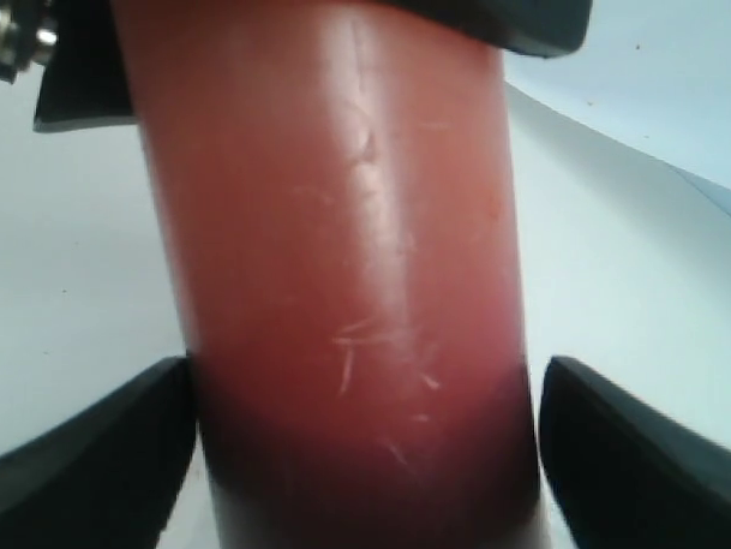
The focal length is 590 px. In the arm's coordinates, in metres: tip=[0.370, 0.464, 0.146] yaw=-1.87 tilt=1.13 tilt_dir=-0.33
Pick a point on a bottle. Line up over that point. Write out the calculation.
Bottle: pixel (348, 276)
Spot straight below the gripper: (365, 431)
Gap right in the picture ≈ -0.007 m
Gap up in the picture ≈ 0.000 m
Picture right, in the arm's axes = (cos(yaw), sin(yaw)) = (cos(-1.87), sin(-1.87)) = (-0.295, -0.956)
Picture up, in the arm's axes = (-sin(yaw), cos(yaw)) = (0.956, -0.295)
Move = gap right × picture right + gap up × picture up = -0.007 × (-0.295, -0.956) + 0.000 × (0.956, -0.295) = (0.002, 0.007) m
New position = tip + move = (0.370, 0.464) + (0.002, 0.007) = (0.372, 0.471) m
Length of the move = √(0.002² + 0.007²) = 0.007 m
Lined up before moving (within 0.02 m)? 0.007 < 0.02, so yes
